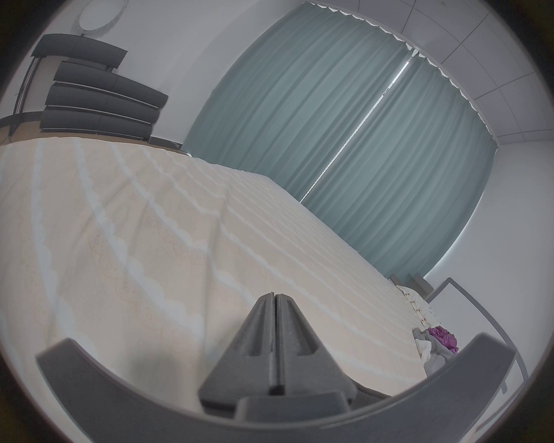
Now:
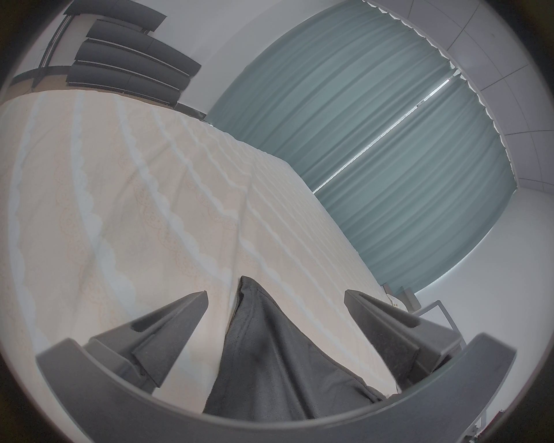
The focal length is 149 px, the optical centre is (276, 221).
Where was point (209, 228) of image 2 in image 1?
[175, 268]
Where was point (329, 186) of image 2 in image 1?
[314, 192]
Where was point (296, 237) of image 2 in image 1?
[285, 254]
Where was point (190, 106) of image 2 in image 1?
[164, 138]
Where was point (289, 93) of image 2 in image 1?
[258, 109]
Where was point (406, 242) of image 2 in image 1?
[403, 230]
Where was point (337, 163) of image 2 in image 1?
[317, 167]
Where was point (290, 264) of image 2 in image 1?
[282, 287]
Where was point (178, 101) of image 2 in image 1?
[152, 135]
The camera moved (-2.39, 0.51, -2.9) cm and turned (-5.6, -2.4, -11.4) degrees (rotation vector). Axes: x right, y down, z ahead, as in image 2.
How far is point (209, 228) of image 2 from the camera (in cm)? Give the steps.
Match in image 1: (175, 268)
Lens distortion: too large to triangulate
Estimated depth ≈ 16.3 cm
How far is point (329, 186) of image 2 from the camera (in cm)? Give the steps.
Match in image 1: (314, 192)
Lens distortion: small
With the camera's turn undone = (314, 192) rotated by (5.6, 2.4, 11.4) degrees = (328, 185)
Disparity in x = 328 − 329 = -1 px, too small to triangulate
Estimated depth ≈ 133.3 cm
